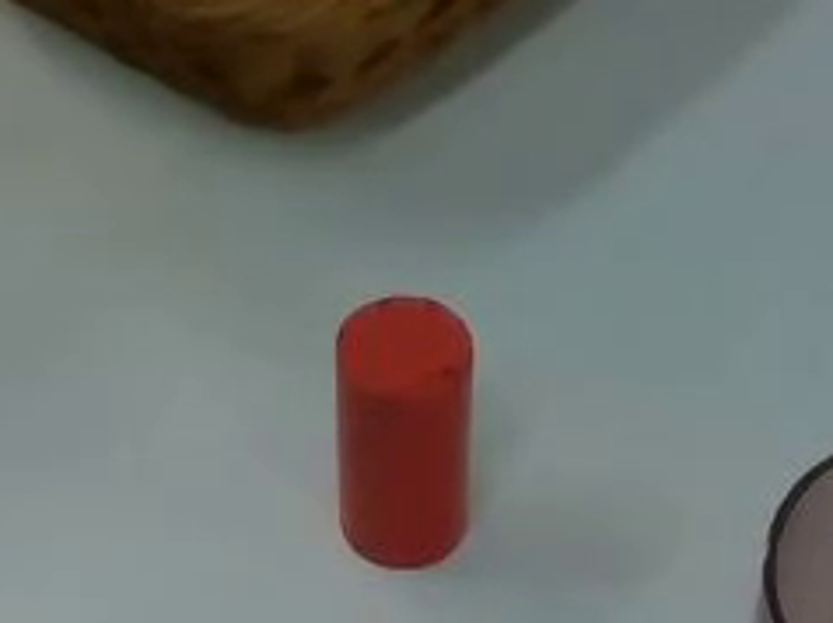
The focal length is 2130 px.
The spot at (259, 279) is 0 cm above the work surface.
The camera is 39 cm above the work surface.
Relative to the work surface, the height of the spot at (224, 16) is 6 cm.
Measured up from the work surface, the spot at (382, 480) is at 3 cm.
